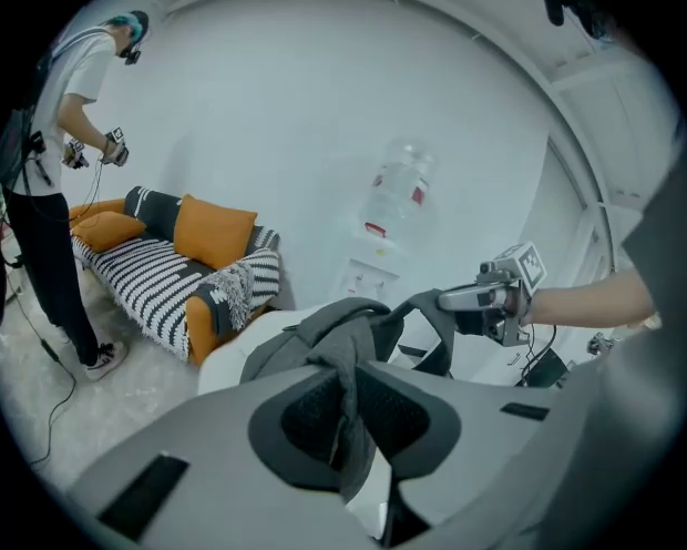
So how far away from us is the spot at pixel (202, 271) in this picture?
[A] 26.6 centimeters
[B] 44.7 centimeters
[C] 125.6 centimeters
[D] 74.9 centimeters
D

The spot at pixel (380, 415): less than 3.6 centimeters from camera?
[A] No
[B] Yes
A

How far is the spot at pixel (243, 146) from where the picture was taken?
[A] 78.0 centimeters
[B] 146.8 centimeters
A

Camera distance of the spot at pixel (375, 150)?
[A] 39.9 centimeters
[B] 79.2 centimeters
B

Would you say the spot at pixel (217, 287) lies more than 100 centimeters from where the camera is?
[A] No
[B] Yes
A

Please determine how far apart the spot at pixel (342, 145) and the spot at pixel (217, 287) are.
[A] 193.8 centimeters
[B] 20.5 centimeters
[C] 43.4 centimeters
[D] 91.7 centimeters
D

